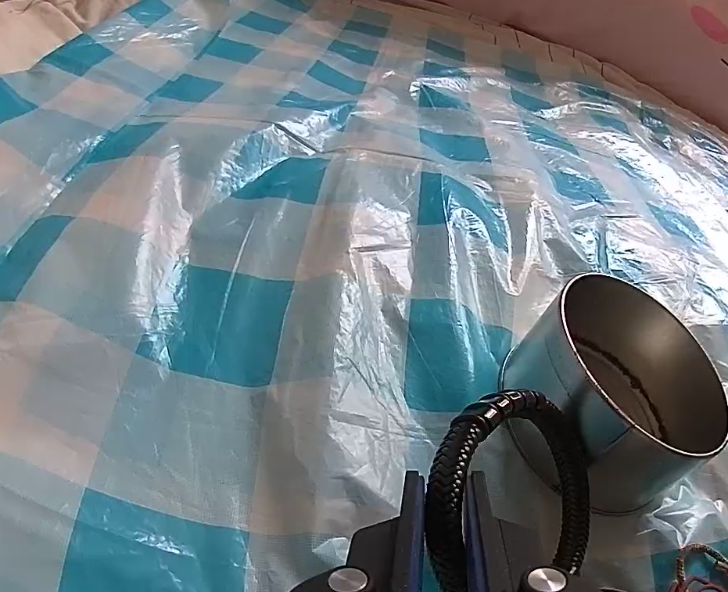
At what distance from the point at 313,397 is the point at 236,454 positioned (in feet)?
0.112

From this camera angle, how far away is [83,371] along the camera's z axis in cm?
15.2

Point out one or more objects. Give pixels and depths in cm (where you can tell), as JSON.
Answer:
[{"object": "black braided bracelet", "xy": [506, 481]}, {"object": "tin", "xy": [627, 371], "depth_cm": 21.5}]

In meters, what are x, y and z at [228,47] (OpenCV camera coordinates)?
(-0.140, -0.247, 0.420)

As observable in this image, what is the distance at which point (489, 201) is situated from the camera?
30.3 cm

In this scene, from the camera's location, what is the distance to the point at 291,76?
401 mm

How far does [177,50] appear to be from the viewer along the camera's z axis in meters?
0.369

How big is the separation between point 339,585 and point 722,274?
38.9 cm

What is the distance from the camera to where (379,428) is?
6.54 inches

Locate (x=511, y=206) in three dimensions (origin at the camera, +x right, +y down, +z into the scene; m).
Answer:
(0.094, -0.060, 0.300)

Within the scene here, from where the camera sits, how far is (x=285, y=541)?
0.437 ft

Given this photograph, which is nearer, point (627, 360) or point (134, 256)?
point (134, 256)

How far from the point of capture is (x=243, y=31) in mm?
461

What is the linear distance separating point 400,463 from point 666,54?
869 millimetres

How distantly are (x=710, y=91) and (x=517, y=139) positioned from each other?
1.910 feet

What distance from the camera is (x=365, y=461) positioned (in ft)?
0.500

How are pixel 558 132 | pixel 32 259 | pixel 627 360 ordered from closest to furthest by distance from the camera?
pixel 32 259
pixel 627 360
pixel 558 132

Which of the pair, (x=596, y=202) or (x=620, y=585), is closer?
(x=620, y=585)
